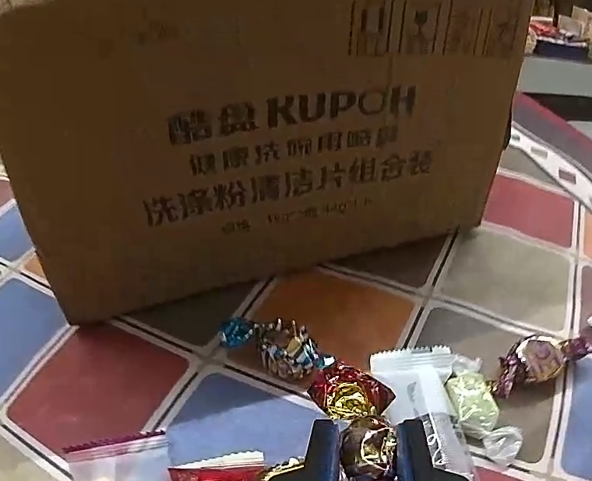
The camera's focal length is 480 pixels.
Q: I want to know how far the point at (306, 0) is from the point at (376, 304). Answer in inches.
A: ~6 inches.
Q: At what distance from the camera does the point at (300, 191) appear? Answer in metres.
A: ~0.21 metres.
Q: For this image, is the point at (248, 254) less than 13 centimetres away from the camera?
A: Nope.
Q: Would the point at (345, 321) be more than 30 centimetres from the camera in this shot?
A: Nope.
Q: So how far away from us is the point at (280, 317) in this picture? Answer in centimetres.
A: ~22 centimetres.
